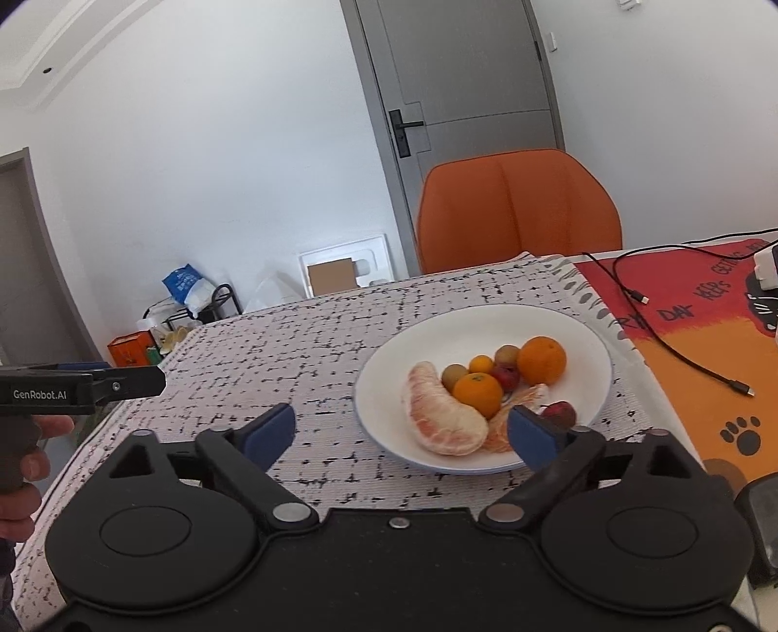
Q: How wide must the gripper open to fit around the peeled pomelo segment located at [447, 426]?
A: 4.0 centimeters, roughly.
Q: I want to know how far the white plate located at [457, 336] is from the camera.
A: That's 35.7 centimeters.
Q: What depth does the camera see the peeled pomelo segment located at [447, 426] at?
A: I'd say 24.5 centimeters.
